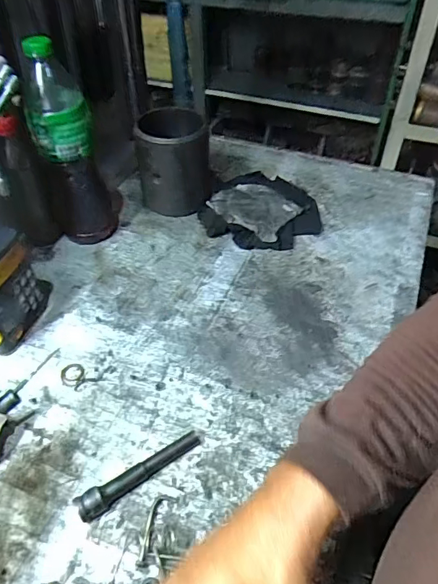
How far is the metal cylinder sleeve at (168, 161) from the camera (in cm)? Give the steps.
Endpoints: (172, 106), (173, 217)
Real size ≈ 17.4 cm
Size in the image = √((173 - 172)² + (217 - 106)²) = 111 px
Focal length ≈ 450 px
Distance from the camera = focal length · real size / size in the image = 450 · 17.4 / 111 = 70.5 cm
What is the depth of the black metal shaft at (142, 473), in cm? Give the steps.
Endpoints: (78, 514), (199, 434)
Real size ≈ 14.0 cm
Size in the image = √((199 - 78)² + (514 - 434)²) = 145 px
Distance from the camera = focal length · real size / size in the image = 450 · 14.0 / 145 = 43.4 cm
